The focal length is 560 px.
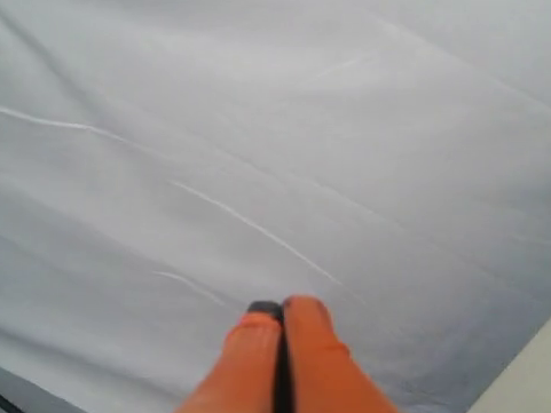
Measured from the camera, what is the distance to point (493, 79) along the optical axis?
2.277 ft

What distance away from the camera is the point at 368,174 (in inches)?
30.45

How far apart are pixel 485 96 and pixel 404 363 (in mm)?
419

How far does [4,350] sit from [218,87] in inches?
25.18

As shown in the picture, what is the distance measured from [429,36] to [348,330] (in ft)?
1.460

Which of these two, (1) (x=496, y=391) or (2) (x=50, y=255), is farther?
(2) (x=50, y=255)

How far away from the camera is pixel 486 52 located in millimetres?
685

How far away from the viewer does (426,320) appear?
835mm

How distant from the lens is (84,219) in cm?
89.9

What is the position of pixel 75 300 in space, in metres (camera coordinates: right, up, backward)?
(-0.335, -0.158, -0.958)

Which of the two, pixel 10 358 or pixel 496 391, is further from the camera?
pixel 10 358

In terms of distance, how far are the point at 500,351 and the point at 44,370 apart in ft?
2.522

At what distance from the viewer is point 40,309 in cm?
98.2

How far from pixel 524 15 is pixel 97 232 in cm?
67.7

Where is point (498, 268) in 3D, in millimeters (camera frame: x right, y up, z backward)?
(307, -86, -780)

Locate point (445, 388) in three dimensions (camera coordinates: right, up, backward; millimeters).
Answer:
(260, -280, -875)

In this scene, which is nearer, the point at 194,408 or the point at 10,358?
the point at 194,408

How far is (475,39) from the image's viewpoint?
68.2 cm

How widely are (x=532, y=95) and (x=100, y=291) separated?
0.707 m

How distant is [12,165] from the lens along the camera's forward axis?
0.897m

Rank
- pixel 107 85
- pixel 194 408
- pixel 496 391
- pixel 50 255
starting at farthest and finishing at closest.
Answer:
pixel 50 255, pixel 107 85, pixel 496 391, pixel 194 408

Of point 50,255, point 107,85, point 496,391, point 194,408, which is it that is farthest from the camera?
point 50,255

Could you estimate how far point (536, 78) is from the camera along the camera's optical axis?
68.1 cm
